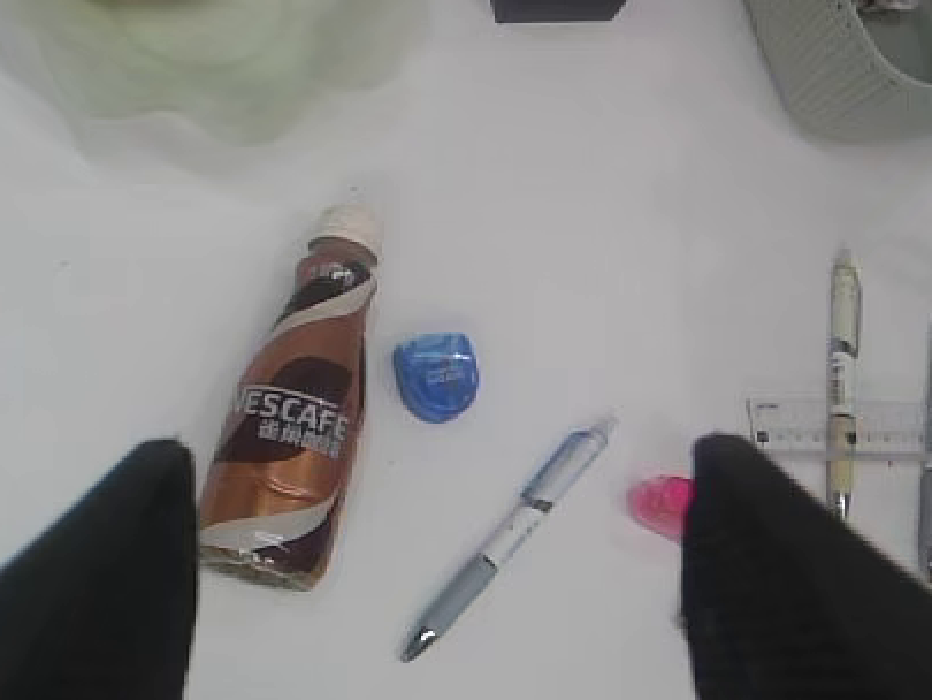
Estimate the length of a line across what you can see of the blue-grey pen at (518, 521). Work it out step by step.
True span: about 14.9 cm
Endpoints: (401, 659), (607, 417)
Span in the image = sqrt((607 - 401)^2 + (659 - 417)^2) = 318 px
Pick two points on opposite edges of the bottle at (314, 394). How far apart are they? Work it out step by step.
True span: about 5.3 cm
Endpoints: (241, 376), (364, 407)
Span in the image = sqrt((364 - 241)^2 + (407 - 376)^2) = 127 px
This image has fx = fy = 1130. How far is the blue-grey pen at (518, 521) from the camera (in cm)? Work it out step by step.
Depth = focal length * true span / span in the image = 1130 * 14.9 / 318 = 52.9 cm
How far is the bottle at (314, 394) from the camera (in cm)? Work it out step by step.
Depth = focal length * true span / span in the image = 1130 * 5.3 / 127 = 47.2 cm
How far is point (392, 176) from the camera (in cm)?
57.2
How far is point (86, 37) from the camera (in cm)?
53.9
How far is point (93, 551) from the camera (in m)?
0.09
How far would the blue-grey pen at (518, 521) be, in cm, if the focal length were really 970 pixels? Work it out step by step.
Depth = focal length * true span / span in the image = 970 * 14.9 / 318 = 45.4 cm
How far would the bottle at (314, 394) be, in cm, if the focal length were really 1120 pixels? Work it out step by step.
Depth = focal length * true span / span in the image = 1120 * 5.3 / 127 = 46.7 cm
